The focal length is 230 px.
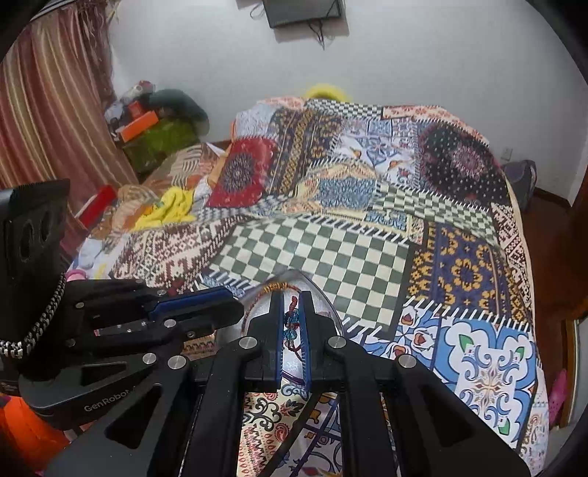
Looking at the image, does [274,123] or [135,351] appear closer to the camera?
[135,351]

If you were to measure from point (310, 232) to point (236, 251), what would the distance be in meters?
0.088

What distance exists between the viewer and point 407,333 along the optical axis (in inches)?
6.51

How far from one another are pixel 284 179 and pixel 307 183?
0.284 feet

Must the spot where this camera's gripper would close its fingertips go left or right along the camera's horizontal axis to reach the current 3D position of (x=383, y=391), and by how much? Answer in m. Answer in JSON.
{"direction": "right", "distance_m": 0.034}

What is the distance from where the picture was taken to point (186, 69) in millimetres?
1147

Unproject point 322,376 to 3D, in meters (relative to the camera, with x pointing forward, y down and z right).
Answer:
(0.067, 0.046, 0.012)

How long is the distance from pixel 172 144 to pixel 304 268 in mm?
1574

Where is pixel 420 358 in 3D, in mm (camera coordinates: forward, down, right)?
(147, 96, 112)

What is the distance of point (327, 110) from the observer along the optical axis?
592mm

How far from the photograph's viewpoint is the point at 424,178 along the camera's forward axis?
15.96 inches

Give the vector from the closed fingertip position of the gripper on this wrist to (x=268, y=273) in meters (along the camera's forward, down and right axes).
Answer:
(0.113, -0.004, -0.021)

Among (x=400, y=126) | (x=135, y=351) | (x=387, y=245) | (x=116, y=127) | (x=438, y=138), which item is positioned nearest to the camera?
(x=135, y=351)

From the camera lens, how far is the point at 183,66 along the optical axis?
112.6 cm

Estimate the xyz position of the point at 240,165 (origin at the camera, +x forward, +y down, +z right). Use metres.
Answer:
(0.552, -0.198, -0.119)

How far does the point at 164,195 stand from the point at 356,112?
63.7 cm

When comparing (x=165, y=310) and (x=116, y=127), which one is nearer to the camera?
(x=165, y=310)

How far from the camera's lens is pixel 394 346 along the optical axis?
0.529ft

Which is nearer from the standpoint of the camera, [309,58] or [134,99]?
[309,58]

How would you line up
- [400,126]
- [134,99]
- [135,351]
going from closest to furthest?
[135,351], [400,126], [134,99]

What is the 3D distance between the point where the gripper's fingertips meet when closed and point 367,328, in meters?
0.094

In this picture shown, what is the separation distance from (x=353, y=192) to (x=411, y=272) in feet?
0.629

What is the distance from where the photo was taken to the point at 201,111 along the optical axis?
1.391m

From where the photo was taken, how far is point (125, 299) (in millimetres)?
116

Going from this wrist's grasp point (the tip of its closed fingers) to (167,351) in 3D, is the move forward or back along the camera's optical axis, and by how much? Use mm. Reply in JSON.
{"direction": "back", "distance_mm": 40}

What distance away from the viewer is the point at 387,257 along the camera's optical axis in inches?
8.56

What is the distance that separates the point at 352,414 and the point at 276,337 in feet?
0.144
